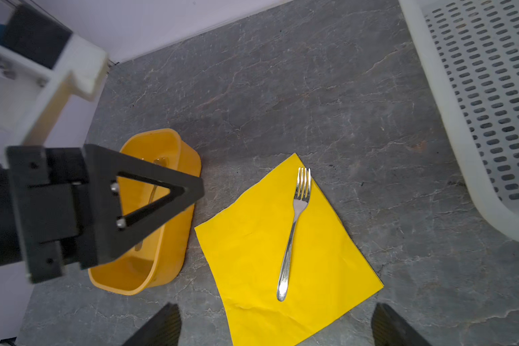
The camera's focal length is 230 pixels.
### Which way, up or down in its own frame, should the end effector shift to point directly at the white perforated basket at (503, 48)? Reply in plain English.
In gripper coordinates, pointing straight at the white perforated basket at (503, 48) requires the gripper to move up.

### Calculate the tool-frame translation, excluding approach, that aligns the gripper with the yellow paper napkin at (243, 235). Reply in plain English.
To center the yellow paper napkin at (243, 235) on the tool axis, the gripper moves 4.3 centimetres to the left and 12.5 centimetres down.

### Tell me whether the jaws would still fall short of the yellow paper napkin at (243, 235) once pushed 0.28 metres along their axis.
No

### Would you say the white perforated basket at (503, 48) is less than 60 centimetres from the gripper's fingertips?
Yes

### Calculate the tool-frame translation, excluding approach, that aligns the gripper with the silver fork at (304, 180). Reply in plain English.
The alignment correction needed for the silver fork at (304, 180) in the gripper's frame is 4.5 centimetres to the right and 4.9 centimetres down.

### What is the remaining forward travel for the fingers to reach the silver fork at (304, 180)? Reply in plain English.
Measured along the approach axis, the fingertips are short of the silver fork at (304, 180) by 22.9 centimetres.

